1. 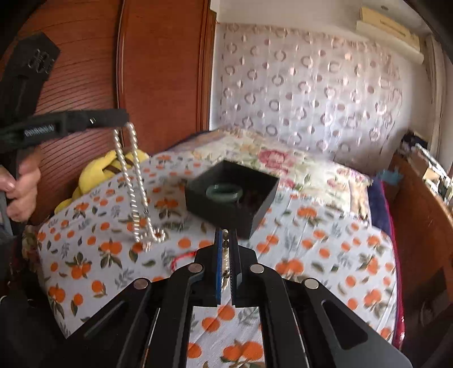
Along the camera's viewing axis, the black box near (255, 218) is 10 inches out.
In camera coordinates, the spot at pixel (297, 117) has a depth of 70 inches.
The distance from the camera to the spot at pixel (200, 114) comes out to 54 inches.
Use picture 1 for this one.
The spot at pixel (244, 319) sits 7 inches from the camera.
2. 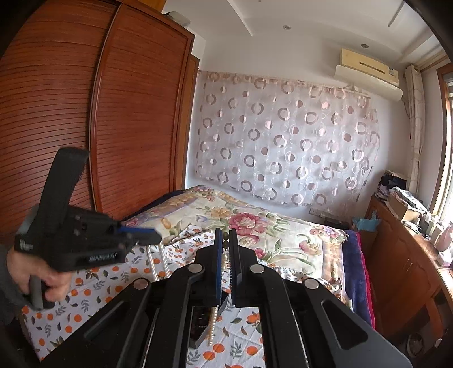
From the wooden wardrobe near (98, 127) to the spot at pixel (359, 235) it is 75 inches.
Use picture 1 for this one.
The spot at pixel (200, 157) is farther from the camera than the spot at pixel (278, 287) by 37 inches.
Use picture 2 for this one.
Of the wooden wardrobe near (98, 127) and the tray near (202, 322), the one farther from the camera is the wooden wardrobe.
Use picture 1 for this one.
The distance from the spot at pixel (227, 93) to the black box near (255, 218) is 88 inches.
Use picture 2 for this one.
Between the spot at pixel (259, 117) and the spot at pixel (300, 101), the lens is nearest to the spot at pixel (300, 101).
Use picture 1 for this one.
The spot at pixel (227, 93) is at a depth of 81 inches.
